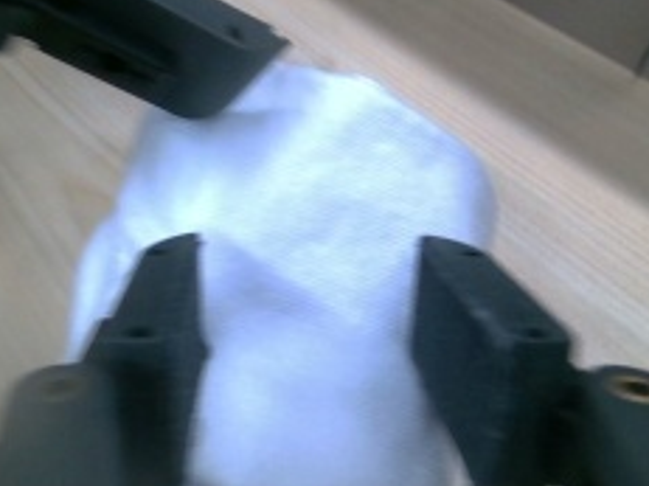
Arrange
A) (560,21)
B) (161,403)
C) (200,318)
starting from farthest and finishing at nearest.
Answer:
(560,21) → (200,318) → (161,403)

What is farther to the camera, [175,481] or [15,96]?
[15,96]

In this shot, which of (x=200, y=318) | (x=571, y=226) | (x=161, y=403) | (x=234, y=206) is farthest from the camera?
(x=571, y=226)

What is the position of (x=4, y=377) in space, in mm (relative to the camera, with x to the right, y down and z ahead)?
(-80, 34, 144)

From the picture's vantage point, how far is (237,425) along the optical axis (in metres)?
0.09

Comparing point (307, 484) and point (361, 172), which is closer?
point (307, 484)

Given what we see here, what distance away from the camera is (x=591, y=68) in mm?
174

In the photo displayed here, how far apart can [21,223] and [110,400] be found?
0.12 metres

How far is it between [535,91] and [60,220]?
135mm

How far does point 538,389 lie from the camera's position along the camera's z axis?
0.07m

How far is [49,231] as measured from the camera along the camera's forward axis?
0.529 feet

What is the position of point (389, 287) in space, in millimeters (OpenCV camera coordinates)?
(10, 7, 100)

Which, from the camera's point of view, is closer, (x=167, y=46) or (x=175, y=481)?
(x=175, y=481)

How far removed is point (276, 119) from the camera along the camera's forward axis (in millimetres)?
119

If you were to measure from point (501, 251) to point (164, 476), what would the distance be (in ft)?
0.34

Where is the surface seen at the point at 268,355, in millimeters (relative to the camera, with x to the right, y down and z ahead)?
(-9, 17, 94)

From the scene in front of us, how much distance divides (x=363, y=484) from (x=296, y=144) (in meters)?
0.06

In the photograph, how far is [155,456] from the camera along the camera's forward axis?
71mm

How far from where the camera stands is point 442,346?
0.285ft

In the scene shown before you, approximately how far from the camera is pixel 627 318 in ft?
0.47

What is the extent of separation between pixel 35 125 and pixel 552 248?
0.15 meters

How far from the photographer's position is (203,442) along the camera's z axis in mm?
87

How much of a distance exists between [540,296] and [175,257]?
91 mm
